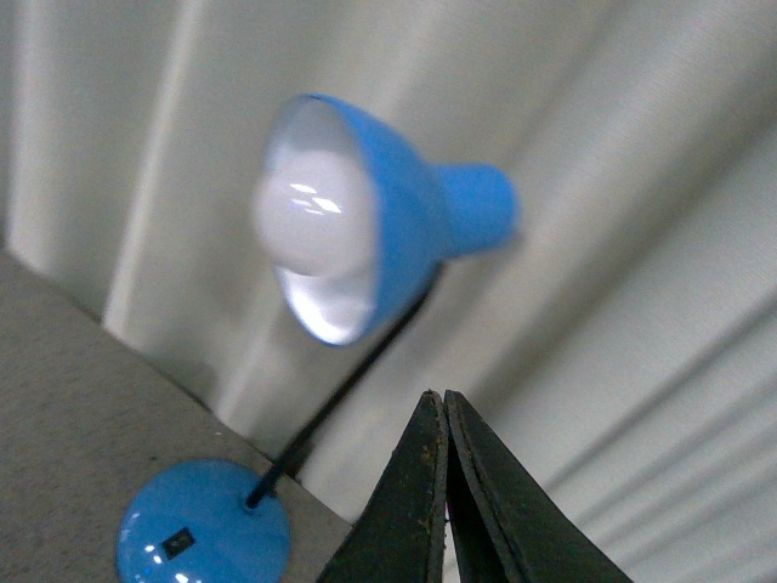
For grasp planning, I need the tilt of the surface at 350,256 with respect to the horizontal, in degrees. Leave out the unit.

81

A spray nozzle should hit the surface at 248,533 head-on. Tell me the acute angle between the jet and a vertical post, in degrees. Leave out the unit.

13

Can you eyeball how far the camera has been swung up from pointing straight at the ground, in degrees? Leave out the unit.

63

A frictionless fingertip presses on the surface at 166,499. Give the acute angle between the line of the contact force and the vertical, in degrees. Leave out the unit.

19

